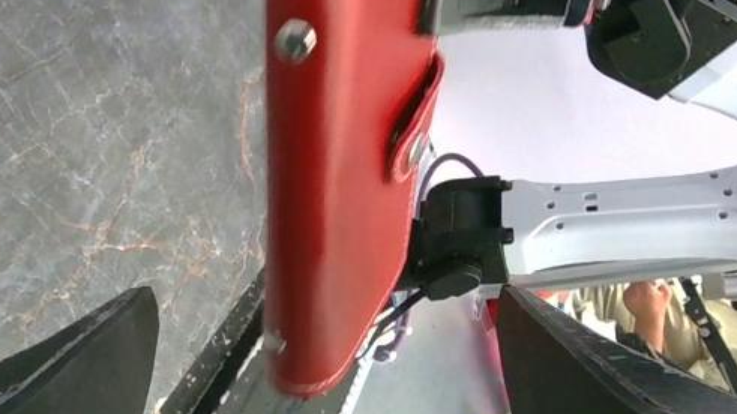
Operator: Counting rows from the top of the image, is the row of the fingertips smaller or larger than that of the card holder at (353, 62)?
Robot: larger
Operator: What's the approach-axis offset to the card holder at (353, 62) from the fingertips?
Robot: about 0.020 m
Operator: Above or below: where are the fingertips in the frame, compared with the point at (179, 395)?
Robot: above
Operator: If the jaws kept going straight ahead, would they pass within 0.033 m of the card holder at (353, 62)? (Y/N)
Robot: N
